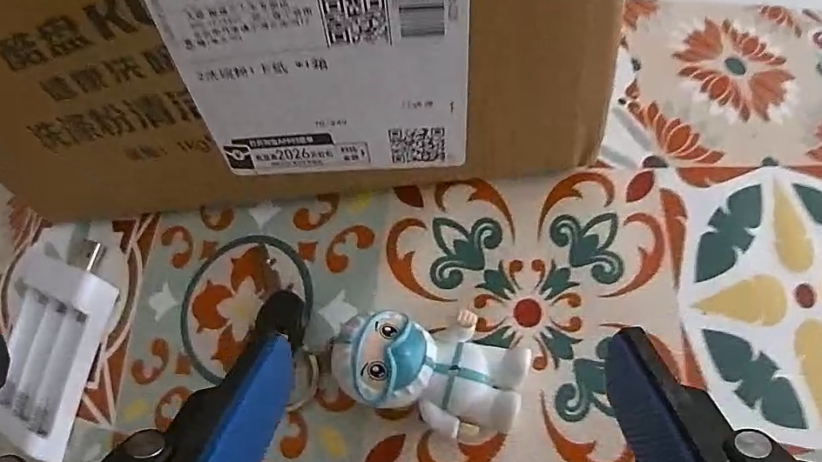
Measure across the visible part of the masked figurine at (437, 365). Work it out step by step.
True size ≈ 4.9 cm
Endpoints: (342, 328), (520, 398)
Size in the image = √((520 − 342)² + (398 − 328)²) = 191 px
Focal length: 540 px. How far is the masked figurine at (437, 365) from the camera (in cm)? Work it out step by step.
Distance from the camera = focal length × true size / size in the image = 540 × 4.9 / 191 = 13.9 cm
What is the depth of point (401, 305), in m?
0.161
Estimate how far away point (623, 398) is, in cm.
10.4
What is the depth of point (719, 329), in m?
0.143
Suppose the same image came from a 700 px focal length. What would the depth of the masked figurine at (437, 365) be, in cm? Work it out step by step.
Distance from the camera = focal length × true size / size in the image = 700 × 4.9 / 191 = 18.0 cm
